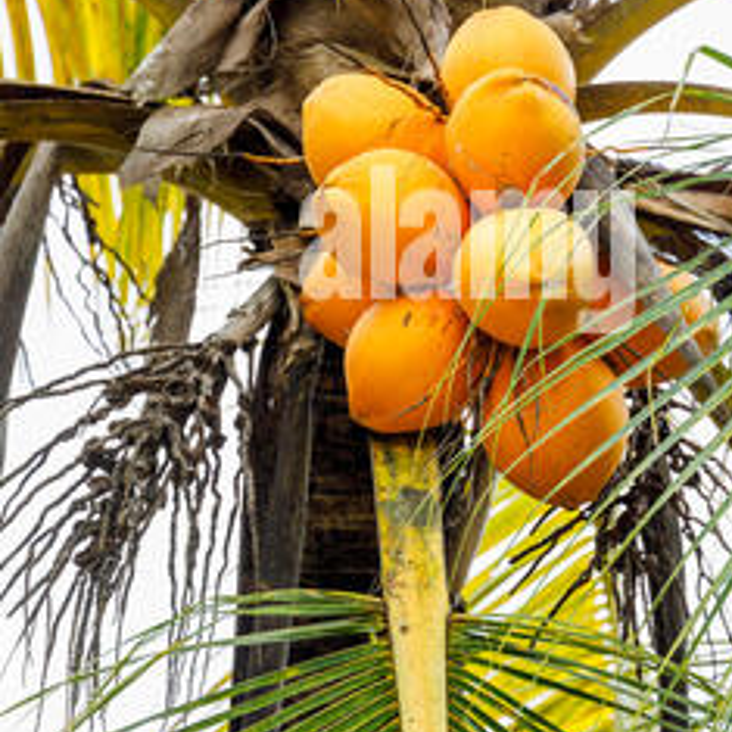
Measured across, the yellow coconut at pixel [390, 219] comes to 0.18 m.
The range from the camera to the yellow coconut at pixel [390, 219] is 3.55 m.
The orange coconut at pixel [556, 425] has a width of 0.19 m.
